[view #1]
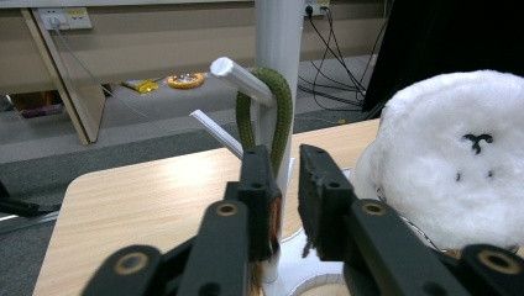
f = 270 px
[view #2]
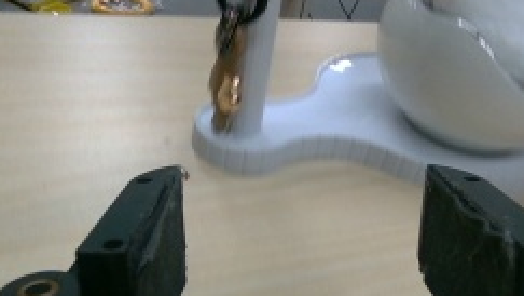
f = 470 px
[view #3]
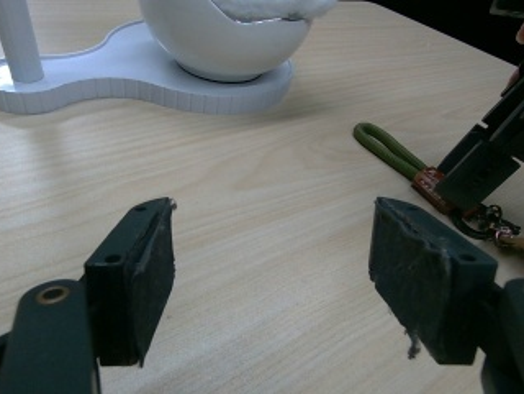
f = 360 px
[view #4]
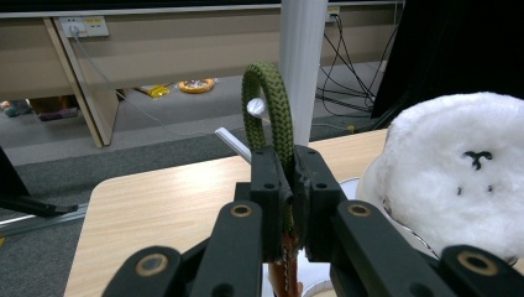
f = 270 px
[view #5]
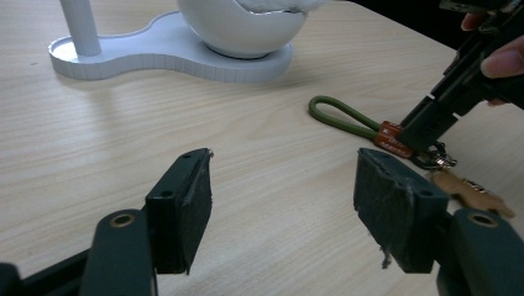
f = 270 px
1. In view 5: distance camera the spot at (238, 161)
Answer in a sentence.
The z-distance from the camera to the spot at (238, 161) is 19.1 cm.
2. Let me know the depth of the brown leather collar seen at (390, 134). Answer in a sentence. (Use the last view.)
Seen from the camera, the brown leather collar seen at (390, 134) lies at a depth of 23.1 cm.
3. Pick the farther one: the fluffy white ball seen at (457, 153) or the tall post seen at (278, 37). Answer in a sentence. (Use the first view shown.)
Comparing how far the fluffy white ball seen at (457, 153) and the tall post seen at (278, 37) are from the camera, the farther is the fluffy white ball.
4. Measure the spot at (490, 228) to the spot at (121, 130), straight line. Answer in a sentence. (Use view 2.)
A string stretched from the spot at (490, 228) to the spot at (121, 130) would measure 22.9 cm.
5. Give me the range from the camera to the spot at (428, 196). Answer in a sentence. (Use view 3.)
Seen from the camera, the spot at (428, 196) lies at a depth of 23.8 cm.
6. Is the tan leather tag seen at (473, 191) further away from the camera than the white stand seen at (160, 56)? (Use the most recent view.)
No
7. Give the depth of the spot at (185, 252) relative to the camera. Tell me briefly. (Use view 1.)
The spot at (185, 252) sits 6.6 cm from the camera.
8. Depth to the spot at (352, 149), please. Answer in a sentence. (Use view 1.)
The spot at (352, 149) has a depth from the camera of 41.2 cm.
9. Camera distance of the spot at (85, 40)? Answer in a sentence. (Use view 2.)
The spot at (85, 40) lies at roughly 36.9 cm from the camera.
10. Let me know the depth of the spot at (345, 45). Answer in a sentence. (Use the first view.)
The photo places the spot at (345, 45) at a depth of 161.1 cm.
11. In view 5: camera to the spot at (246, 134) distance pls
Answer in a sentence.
The z-distance from the camera to the spot at (246, 134) is 21.4 cm.
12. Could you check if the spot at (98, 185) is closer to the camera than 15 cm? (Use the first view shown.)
No
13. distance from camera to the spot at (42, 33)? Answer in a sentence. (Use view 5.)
Measured from the camera, the spot at (42, 33) is 26.7 cm away.
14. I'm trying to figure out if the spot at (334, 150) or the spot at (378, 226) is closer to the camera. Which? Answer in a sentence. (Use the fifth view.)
Depth-wise, of the spot at (334, 150) and the spot at (378, 226), the nearer is the spot at (378, 226).
